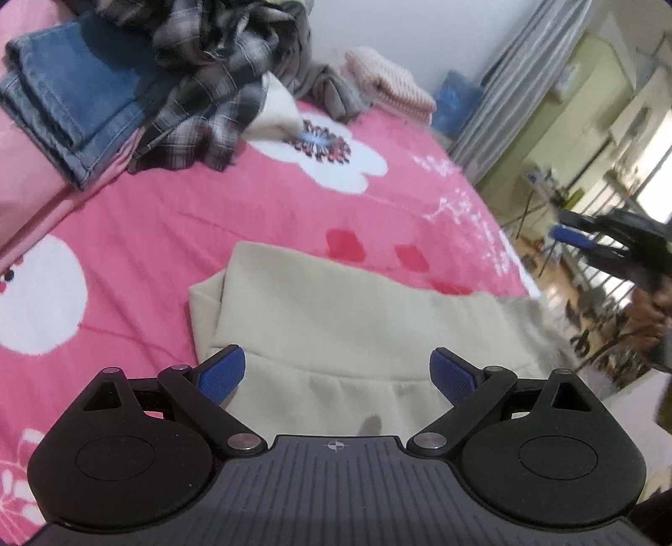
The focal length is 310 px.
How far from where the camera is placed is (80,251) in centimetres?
17.9

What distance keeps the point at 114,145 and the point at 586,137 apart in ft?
8.69

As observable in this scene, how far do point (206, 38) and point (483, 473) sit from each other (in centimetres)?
38.1

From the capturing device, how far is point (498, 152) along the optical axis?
5.264 feet

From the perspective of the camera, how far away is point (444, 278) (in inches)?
15.04

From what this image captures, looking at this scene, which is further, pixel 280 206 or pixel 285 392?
pixel 280 206

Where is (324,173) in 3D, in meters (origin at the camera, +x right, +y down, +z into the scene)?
(-0.016, -0.139, 0.412)

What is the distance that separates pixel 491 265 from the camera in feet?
1.53

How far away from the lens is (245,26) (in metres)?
0.27

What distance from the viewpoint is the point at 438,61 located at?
149.0 cm

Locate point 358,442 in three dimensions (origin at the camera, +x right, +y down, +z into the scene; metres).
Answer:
(0.005, 0.035, 0.060)

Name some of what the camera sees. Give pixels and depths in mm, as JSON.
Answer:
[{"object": "folded pale knit", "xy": [391, 84], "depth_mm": 714}, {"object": "folded cream garment", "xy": [349, 319], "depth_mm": 230}, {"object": "pink flowered bedspread", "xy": [252, 210], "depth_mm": 293}, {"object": "curtain", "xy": [529, 80], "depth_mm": 1265}, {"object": "crumpled plaid shirt", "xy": [210, 88], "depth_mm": 265}]

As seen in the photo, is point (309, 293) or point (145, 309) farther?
point (309, 293)

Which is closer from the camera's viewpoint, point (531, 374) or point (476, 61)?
point (531, 374)

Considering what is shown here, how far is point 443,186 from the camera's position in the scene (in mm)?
579

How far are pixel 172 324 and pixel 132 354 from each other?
0.116 feet

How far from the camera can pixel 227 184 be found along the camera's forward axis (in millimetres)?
296

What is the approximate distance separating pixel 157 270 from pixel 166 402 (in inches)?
5.92
